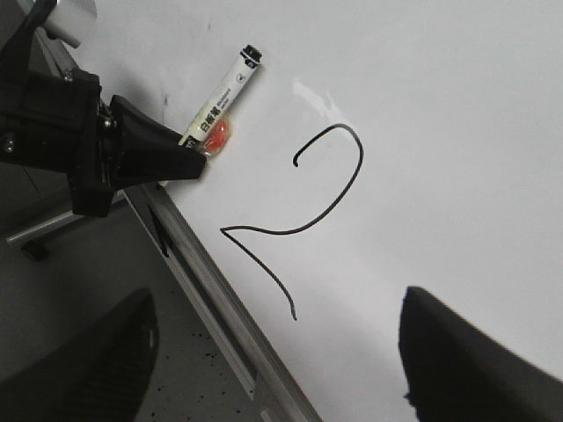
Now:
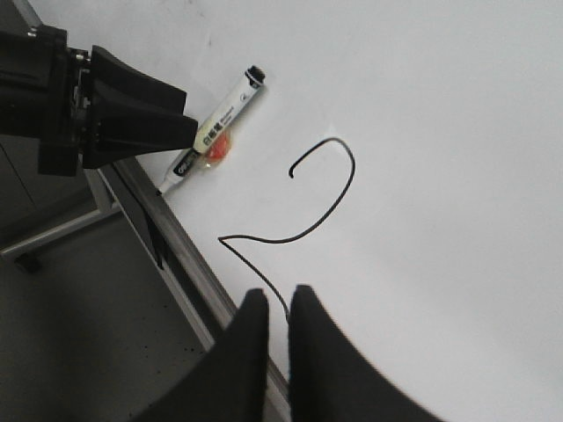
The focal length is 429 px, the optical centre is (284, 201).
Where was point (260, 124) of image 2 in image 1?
[262, 109]
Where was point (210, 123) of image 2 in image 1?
[207, 107]
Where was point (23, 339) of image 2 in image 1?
[32, 326]
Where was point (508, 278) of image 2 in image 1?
[527, 272]
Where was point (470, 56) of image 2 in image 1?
[486, 34]
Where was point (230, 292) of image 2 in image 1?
[233, 284]
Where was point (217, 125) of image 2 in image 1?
[214, 109]
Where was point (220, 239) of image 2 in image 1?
[222, 230]
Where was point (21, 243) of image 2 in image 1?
[27, 231]
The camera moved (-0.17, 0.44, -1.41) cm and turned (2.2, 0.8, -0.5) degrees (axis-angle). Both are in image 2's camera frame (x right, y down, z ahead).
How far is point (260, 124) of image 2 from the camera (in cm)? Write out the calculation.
Same point in image 1: (262, 109)
Lens distortion: small
Without the rotation = (262, 109) rotated by (-2.2, -0.8, 0.5) degrees = (257, 126)
Shift in x = 257 − 260 = -3 px, too small to triangulate
Depth by eye ≈ 34.1 cm
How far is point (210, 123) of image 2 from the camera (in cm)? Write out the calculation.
Same point in image 1: (207, 107)
Lens distortion: small
Without the rotation = (207, 107) rotated by (-2.2, -0.8, 0.5) degrees = (202, 123)
Shift in x = 202 − 210 = -8 px, too small to triangulate
Depth by eye ≈ 33.7 cm
